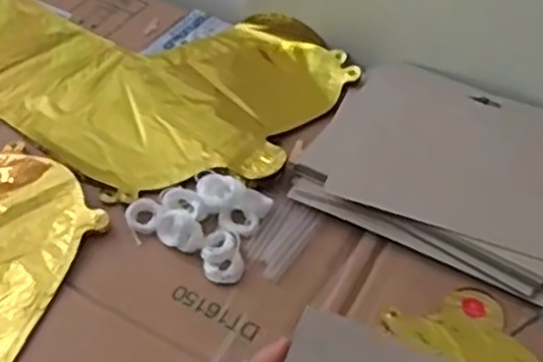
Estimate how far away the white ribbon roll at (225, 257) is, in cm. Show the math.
Edges: (222, 229), (222, 285)
True size ~ 3.8 cm
Size in pixels = 285 - 229 = 56 px
Focal length ~ 750 px
Distance = focal length * true size / size in pixels = 750 * 3.8 / 56 = 50.9 cm
